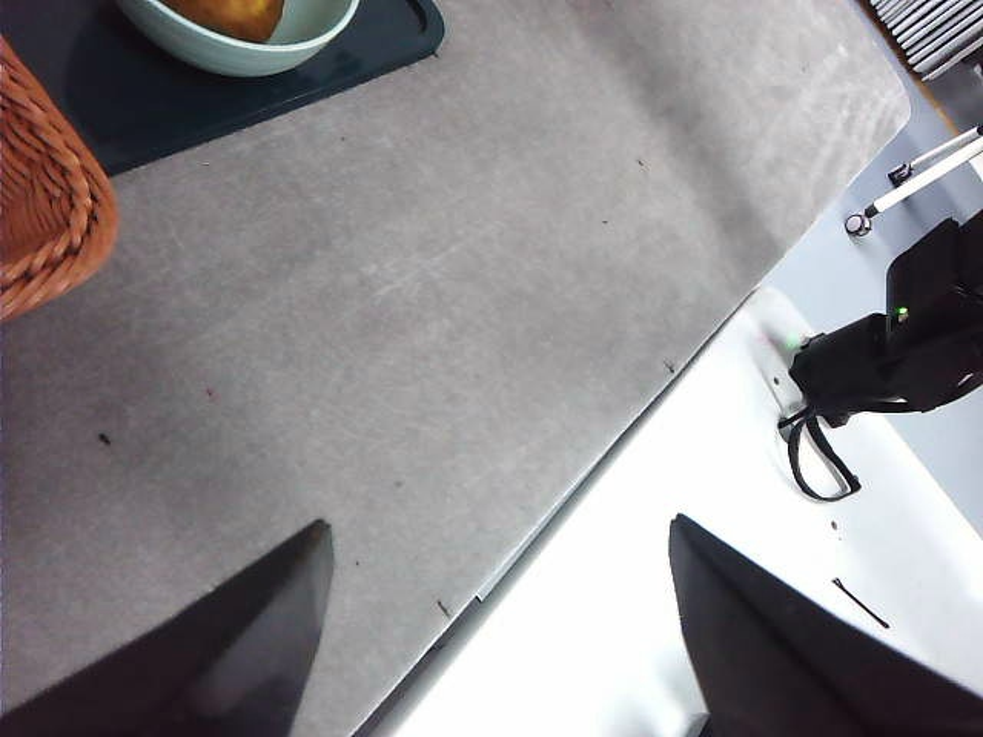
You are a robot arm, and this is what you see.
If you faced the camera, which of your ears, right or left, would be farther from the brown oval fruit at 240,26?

Left.

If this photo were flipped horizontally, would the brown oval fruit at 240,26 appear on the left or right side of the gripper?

Right.

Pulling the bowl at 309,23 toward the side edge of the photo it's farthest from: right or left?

Right.

